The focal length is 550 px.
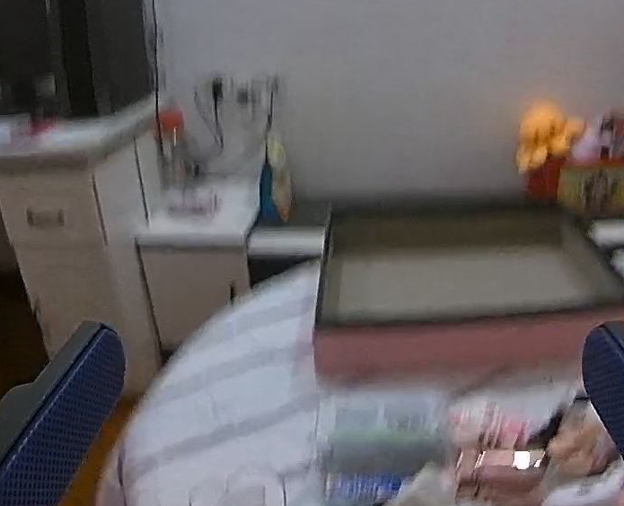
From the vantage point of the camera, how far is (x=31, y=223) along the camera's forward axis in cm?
120.8

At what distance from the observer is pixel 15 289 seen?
6.501 feet

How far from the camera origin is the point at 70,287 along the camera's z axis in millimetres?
1288

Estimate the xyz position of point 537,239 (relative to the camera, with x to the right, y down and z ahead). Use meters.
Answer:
(0.260, -0.011, 0.606)

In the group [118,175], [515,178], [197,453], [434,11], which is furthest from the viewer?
[515,178]

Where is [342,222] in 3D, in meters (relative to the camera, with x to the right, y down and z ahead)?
(0.034, -0.035, 0.620)

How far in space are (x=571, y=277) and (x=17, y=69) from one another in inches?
61.86

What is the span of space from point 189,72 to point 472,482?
1.483 metres

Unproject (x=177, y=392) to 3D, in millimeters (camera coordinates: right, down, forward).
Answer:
(-107, 113, 426)

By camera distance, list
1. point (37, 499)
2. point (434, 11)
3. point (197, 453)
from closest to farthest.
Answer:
point (37, 499) < point (197, 453) < point (434, 11)

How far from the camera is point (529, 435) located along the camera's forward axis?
349mm

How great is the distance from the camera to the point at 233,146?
1.610 m

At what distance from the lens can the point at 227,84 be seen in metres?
1.534

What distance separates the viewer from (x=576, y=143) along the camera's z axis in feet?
4.349

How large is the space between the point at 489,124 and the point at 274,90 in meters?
0.632

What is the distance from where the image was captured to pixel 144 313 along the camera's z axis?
1.429 metres

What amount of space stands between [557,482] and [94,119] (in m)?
1.299

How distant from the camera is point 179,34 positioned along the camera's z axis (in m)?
1.493

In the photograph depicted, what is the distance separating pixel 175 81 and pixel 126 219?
1.598 ft

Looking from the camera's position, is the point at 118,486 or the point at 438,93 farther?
the point at 438,93

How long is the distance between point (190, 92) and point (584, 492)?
152.2 cm

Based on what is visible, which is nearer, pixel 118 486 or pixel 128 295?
pixel 118 486

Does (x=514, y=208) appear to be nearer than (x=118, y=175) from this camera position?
Yes
